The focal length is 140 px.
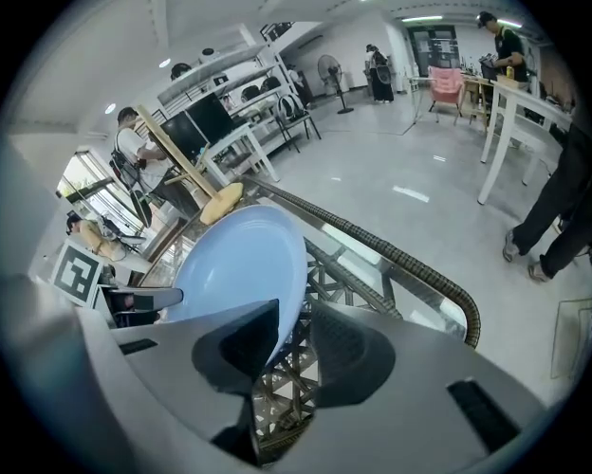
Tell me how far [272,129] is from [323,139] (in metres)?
1.361

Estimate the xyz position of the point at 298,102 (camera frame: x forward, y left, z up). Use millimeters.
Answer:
(1510, -28, 1838)

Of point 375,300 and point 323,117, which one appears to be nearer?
point 375,300

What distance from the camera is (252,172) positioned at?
2.215m

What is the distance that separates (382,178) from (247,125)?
54.79 inches

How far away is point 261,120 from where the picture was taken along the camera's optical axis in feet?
6.401

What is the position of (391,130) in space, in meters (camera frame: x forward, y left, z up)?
(1.455, -1.315, 1.463)

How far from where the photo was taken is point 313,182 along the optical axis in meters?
1.399

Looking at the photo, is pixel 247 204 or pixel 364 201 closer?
pixel 247 204

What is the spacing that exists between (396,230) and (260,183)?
0.853m

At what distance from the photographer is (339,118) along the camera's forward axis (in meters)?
2.402

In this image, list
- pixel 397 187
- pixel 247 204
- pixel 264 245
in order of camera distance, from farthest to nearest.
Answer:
1. pixel 397 187
2. pixel 247 204
3. pixel 264 245

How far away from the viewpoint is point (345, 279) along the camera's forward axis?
14.9 centimetres

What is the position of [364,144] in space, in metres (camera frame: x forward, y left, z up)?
(1.465, -0.848, 1.136)

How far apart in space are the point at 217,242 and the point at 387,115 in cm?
320.4

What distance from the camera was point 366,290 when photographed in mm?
132

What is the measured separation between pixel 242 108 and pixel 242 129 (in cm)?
101.8

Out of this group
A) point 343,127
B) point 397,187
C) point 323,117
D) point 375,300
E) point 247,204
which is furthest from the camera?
point 323,117

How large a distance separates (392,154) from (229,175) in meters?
2.326

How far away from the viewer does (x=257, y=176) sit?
2031mm

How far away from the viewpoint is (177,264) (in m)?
0.335

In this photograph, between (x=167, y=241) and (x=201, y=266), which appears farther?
(x=167, y=241)

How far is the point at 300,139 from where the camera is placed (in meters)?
2.311
